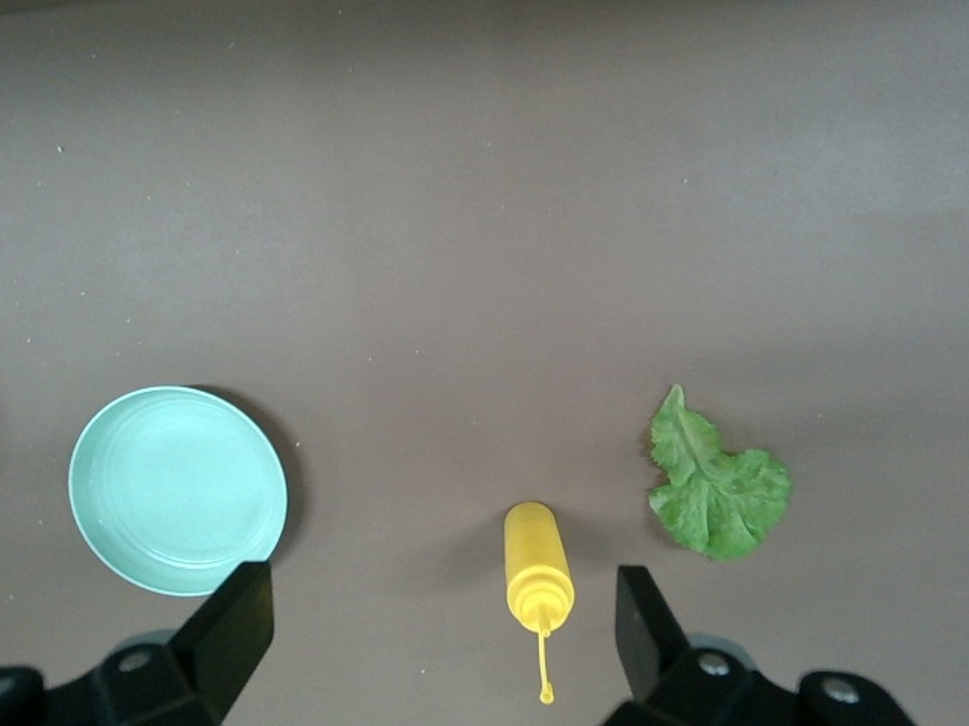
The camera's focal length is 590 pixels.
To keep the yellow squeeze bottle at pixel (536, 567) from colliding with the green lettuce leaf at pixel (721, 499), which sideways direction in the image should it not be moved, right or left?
right
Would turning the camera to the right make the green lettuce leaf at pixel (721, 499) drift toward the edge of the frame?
no
